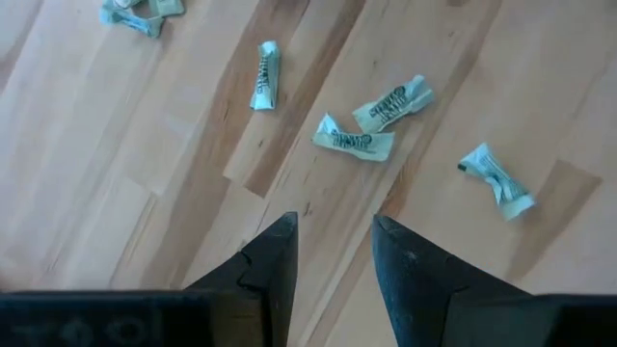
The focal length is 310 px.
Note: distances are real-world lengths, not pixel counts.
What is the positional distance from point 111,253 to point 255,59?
228 millimetres

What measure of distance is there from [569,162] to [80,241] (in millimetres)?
428

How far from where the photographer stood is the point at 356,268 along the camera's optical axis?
25.2 centimetres

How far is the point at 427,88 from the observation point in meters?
0.243

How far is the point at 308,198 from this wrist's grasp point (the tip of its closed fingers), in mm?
152

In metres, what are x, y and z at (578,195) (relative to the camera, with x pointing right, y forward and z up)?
(0.194, 0.223, -0.013)

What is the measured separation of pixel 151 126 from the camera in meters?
0.292

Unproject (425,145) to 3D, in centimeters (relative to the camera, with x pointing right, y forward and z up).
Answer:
(9.0, 24.5, 2.5)

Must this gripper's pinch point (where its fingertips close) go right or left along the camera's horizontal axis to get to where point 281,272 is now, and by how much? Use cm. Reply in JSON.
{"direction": "left", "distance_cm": 1.7}

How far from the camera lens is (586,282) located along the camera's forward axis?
220 mm

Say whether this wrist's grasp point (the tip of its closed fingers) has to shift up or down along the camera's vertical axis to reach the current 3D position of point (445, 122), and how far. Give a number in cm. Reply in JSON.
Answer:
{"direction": "up", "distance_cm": 6.1}

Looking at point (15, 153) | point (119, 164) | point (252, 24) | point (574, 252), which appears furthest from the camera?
point (15, 153)

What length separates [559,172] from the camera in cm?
22.6

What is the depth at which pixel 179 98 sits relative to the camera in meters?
0.287

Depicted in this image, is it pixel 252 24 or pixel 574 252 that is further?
pixel 252 24

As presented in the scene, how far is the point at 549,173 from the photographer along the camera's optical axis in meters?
0.227

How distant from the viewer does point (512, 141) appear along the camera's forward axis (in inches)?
9.16

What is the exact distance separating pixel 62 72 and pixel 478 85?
391 mm

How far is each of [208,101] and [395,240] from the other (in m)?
0.243

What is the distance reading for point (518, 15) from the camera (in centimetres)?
23.5

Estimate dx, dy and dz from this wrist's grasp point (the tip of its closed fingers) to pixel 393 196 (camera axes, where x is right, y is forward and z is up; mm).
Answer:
(56, 138, 3)

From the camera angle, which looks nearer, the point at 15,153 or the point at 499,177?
the point at 499,177

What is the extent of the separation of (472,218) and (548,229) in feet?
0.170

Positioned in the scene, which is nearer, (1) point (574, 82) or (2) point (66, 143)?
(1) point (574, 82)

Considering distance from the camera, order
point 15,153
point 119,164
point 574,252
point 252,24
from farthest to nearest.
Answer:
point 15,153
point 119,164
point 252,24
point 574,252

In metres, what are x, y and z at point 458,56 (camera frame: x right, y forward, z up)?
(0.116, 0.242, 0.094)

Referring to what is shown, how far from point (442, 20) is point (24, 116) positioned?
1.355ft
